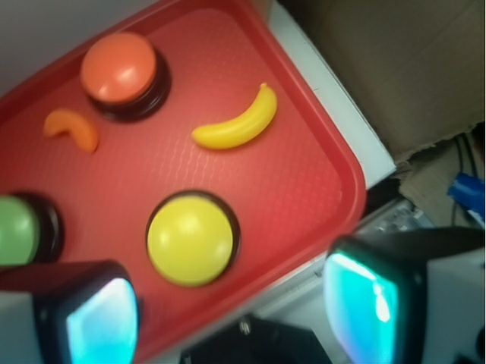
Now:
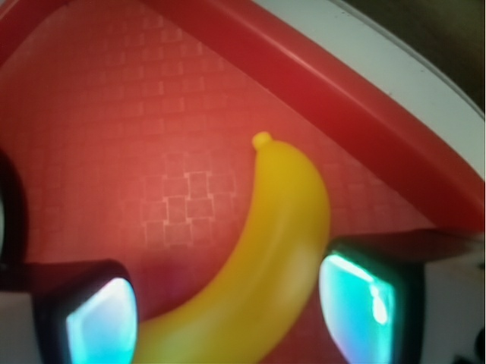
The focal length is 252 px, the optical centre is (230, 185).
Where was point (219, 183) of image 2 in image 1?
[244, 99]
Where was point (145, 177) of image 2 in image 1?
[219, 88]
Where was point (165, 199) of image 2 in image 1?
[223, 97]
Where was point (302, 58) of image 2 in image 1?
[284, 65]
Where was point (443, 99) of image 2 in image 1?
[340, 98]
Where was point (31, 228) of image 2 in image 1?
[171, 92]
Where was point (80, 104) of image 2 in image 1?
[201, 54]
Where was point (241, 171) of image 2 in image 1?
[252, 97]
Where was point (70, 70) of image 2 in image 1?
[200, 39]
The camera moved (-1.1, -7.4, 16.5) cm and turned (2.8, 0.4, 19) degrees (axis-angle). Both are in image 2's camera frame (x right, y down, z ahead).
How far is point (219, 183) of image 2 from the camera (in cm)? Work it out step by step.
Match in image 1: (244, 99)
Lens distortion: small
Without the rotation = (244, 99) rotated by (-2.8, -0.4, -19) degrees = (216, 113)
Shift in y = 113 − 183 = -70 px
Pixels from centre = 113 − 185 = -72 px
Depth = (focal length × move down − pixels from centre × move ahead) / shift = (252 × (-7.4) − (-72) × 16.5) / (-70) = (-1864.8 − (-1188)) / (-70) = -676.8 / (-70) = 9.7 cm
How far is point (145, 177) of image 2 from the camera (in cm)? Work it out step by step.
Match in image 1: (219, 88)
Lens distortion: small
Without the rotation = (219, 88) rotated by (-2.8, -0.4, -19) degrees = (189, 111)
Shift in y = 111 − 177 = -66 px
Pixels from centre = 111 − 185 = -74 px
Depth = (focal length × move down − pixels from centre × move ahead) / shift = (252 × (-7.4) − (-74) × 16.5) / (-66) = (-1864.8 − (-1221)) / (-66) = -643.8 / (-66) = 9.8 cm
